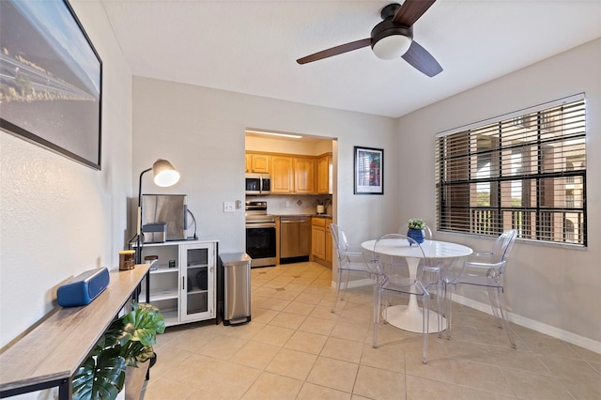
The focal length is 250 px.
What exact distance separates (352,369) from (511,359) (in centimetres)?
126

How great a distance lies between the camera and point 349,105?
139 inches

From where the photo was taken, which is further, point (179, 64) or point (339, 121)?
point (339, 121)

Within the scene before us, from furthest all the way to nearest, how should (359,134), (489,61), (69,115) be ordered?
(359,134)
(489,61)
(69,115)

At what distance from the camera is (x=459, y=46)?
2141 millimetres

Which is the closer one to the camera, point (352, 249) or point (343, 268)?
point (343, 268)

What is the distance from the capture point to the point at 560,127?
2.32 m

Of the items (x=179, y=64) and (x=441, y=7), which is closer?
(x=441, y=7)

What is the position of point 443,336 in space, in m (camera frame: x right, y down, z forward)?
(1.30, 1.25, 2.31)

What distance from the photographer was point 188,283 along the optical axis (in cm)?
255

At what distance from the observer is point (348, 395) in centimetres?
162

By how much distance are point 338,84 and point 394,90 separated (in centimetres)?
72

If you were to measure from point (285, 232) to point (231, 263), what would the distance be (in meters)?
2.51

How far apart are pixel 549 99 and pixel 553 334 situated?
7.08 feet

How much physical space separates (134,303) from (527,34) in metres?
3.43

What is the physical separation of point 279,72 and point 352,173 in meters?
1.77

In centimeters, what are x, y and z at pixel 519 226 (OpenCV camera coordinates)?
(226, 28, 262)

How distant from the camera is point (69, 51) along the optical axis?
1.10m

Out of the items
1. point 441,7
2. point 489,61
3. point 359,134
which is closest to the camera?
point 441,7

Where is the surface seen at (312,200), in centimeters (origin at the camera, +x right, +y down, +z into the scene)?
(27, 1, 589)

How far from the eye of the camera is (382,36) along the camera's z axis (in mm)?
1688

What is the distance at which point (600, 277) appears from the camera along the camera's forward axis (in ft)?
6.71

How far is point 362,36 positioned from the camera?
79.4 inches
